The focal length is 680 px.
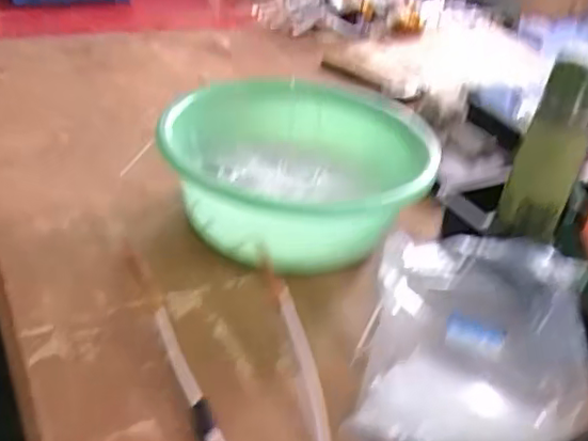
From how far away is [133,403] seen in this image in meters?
0.562

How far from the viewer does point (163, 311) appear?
2.137 feet

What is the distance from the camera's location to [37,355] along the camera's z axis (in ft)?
1.940

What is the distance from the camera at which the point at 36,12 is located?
4.746 ft

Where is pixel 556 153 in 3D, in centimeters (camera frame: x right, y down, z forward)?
(27.3, -7.0, 71.2)

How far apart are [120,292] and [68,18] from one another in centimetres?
95.8

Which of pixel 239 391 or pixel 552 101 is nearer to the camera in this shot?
pixel 239 391

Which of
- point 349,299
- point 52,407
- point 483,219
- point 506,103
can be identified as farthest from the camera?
point 506,103

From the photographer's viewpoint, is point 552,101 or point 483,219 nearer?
point 552,101

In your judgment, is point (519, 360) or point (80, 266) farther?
point (80, 266)

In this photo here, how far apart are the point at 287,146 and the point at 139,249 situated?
244 millimetres

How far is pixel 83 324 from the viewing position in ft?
2.136

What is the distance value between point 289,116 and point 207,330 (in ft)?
1.047

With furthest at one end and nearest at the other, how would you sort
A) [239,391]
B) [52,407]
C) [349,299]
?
[349,299]
[239,391]
[52,407]

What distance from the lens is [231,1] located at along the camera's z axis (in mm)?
1692

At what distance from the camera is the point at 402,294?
2.141 feet

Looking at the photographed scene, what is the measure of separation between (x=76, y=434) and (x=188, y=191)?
0.259 meters

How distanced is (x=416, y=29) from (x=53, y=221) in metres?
1.006

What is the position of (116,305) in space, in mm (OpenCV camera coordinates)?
(-176, 85, 672)

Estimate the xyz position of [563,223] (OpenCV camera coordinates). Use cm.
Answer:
(32.1, 0.4, 81.3)

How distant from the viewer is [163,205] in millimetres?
814

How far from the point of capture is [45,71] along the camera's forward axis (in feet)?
3.693

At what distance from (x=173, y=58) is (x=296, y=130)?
490mm
